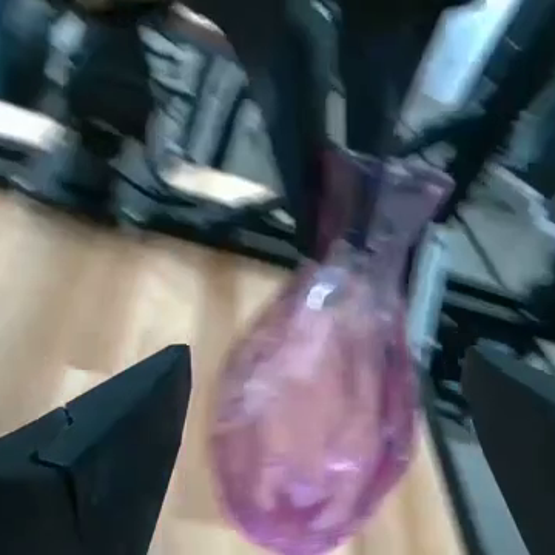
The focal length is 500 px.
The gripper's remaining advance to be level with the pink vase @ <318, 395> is 1.4 centimetres.
